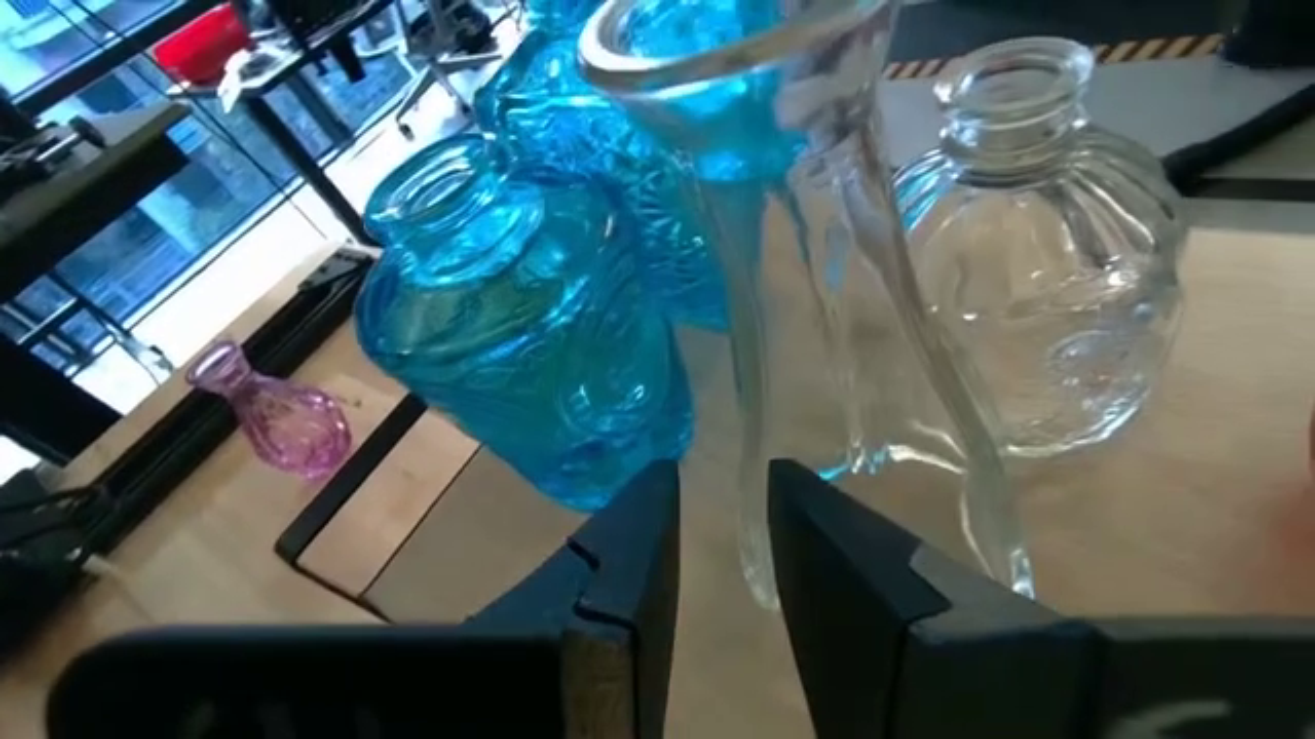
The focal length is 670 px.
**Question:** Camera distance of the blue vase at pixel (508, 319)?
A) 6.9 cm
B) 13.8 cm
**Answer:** B

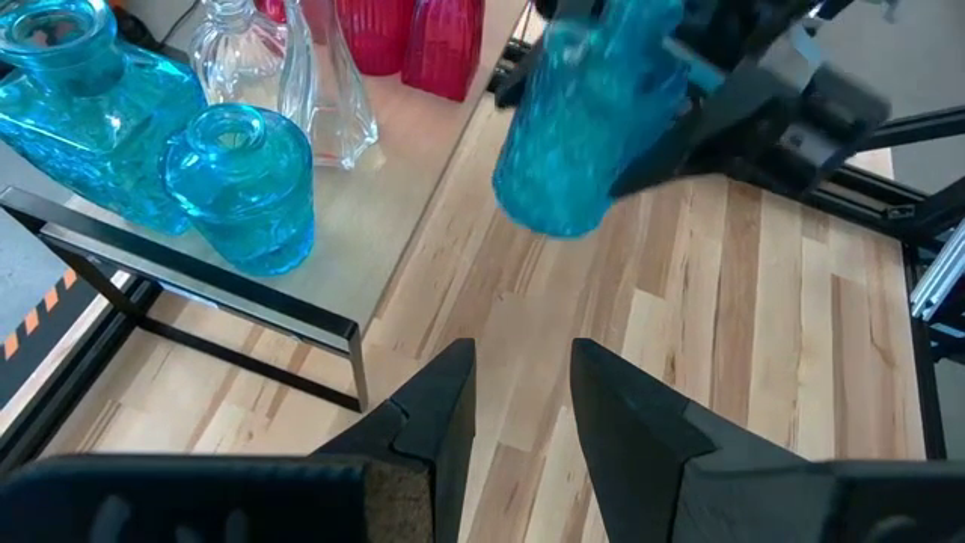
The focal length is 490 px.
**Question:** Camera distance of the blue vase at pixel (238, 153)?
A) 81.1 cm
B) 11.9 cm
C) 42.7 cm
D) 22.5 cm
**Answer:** D

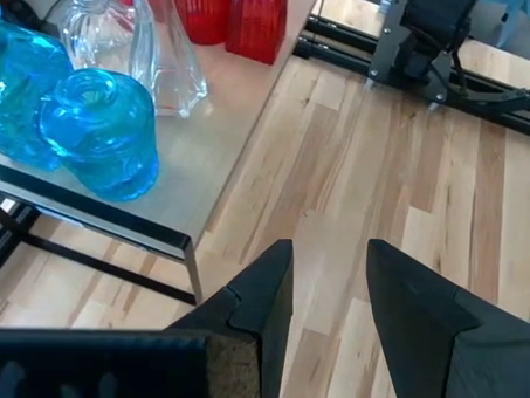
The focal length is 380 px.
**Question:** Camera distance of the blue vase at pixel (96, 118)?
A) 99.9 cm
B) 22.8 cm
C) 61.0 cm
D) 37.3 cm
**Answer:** B

